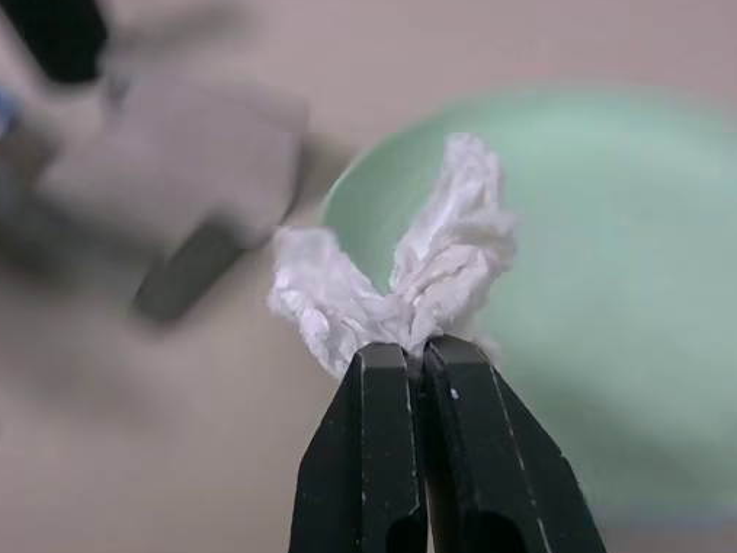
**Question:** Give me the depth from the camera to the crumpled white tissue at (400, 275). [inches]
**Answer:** About 4.4in.

